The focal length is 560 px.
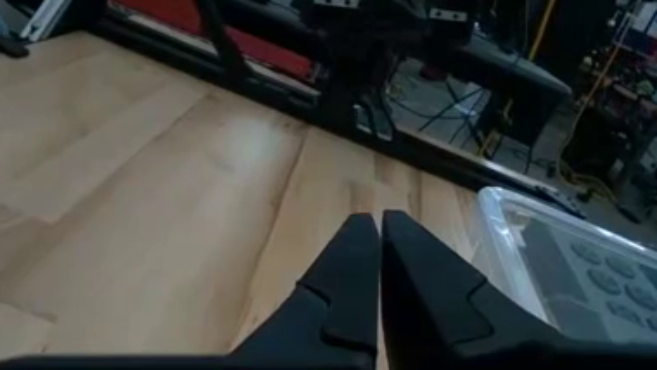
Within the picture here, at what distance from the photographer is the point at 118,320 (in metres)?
0.32

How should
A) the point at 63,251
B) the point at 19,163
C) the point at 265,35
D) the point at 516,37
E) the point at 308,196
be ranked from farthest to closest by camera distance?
the point at 516,37
the point at 265,35
the point at 308,196
the point at 19,163
the point at 63,251

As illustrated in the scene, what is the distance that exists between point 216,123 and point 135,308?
323mm

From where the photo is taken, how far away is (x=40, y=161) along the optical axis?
0.42 m

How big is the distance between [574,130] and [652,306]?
4.55 metres

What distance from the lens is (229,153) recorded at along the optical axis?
1.862 ft

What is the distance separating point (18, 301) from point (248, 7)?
80.1 cm

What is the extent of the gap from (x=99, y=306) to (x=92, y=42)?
0.48 m

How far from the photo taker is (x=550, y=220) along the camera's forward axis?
0.30 m

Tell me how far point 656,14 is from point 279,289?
5.47 meters

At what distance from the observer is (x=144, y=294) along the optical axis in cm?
34.5

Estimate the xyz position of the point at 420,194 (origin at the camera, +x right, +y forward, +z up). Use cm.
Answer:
(11.0, 67.7, -1.0)

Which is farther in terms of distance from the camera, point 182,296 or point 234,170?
point 234,170

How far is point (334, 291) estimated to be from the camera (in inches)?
2.86

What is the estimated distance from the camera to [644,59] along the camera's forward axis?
4.71 meters

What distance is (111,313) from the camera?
0.32 m

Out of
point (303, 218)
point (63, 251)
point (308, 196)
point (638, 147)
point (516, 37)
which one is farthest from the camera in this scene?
point (638, 147)

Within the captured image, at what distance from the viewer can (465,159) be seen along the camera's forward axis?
0.82 metres

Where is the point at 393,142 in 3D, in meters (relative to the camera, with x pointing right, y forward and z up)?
(0.086, 0.758, 0.058)

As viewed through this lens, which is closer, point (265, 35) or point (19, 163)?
point (19, 163)

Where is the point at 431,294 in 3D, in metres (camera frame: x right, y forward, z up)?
(0.013, 0.072, -0.014)

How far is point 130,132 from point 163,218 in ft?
0.46
